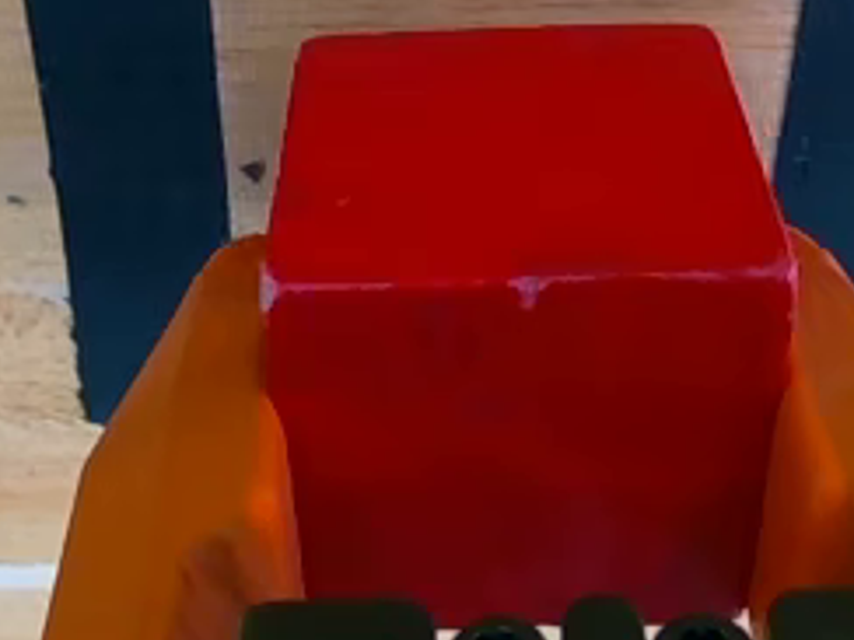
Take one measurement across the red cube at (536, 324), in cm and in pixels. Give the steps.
Physical size ≈ 4.0 cm
Edge pixels: (266, 332), (791, 318)
Apparent size = √((791 − 266)² + (332 − 318)²) = 525 px
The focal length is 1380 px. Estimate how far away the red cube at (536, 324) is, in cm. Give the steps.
Distance from the camera = focal length × physical size / apparent size = 1380 × 4.0 / 525 = 10.5 cm
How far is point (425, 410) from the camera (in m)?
0.111
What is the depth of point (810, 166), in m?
0.155
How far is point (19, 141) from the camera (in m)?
0.155
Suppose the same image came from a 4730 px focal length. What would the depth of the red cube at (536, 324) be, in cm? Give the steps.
Distance from the camera = focal length × physical size / apparent size = 4730 × 4.0 / 525 = 36.0 cm
